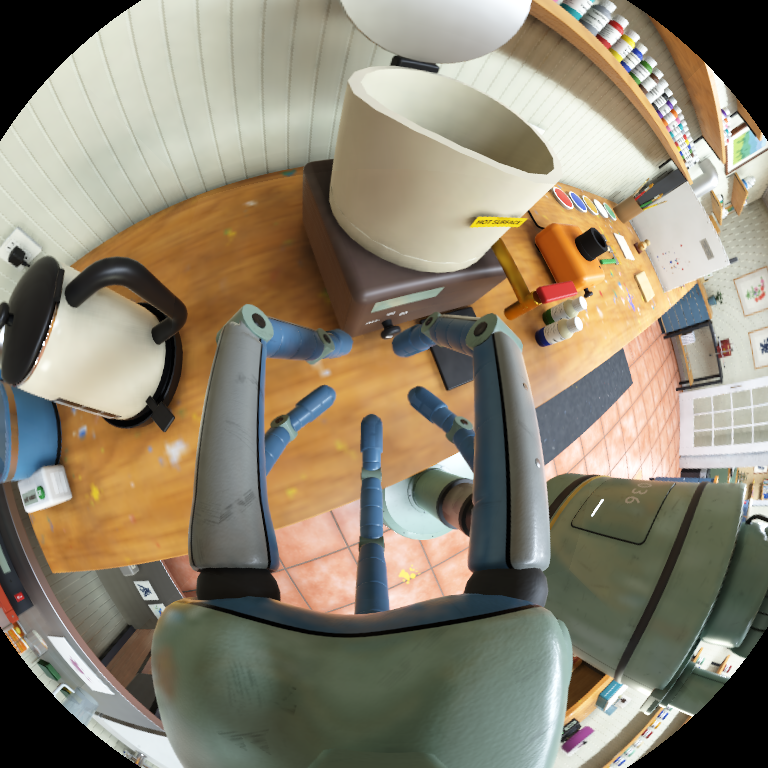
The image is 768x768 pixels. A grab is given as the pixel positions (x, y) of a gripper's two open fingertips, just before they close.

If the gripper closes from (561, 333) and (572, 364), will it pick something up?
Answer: No

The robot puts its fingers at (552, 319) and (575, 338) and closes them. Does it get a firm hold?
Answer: Yes

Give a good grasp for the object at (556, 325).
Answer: [[558, 314], [570, 343]]

